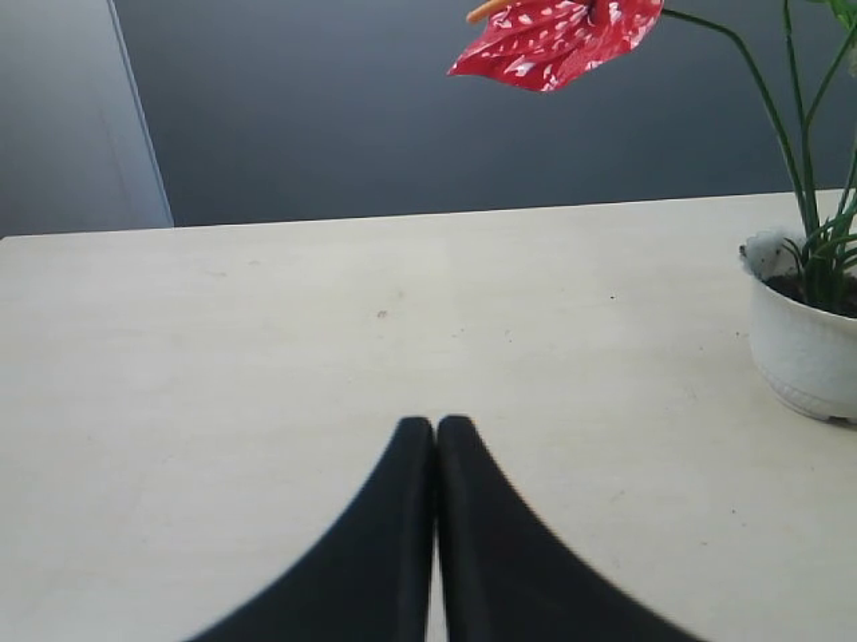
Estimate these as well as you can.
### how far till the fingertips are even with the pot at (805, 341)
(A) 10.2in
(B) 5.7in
A

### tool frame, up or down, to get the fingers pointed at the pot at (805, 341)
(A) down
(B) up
A

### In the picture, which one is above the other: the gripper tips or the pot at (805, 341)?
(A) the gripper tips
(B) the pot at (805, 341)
B

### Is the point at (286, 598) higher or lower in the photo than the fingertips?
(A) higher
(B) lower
B

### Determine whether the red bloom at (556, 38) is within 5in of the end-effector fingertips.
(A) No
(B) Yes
A

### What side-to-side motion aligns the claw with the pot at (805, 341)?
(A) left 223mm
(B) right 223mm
B

